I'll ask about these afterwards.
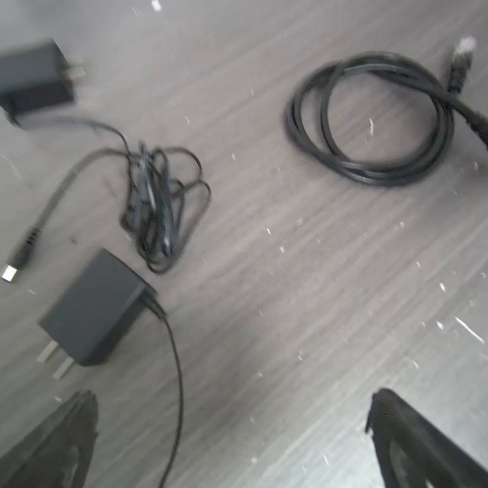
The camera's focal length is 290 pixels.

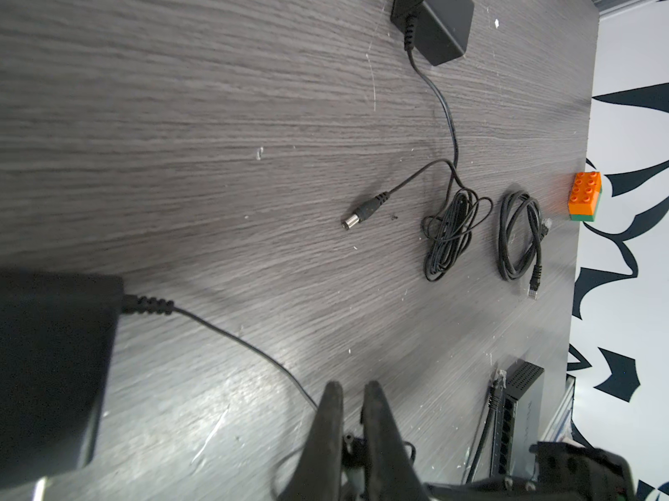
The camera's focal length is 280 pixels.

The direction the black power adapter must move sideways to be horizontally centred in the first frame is right.
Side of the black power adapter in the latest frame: right.
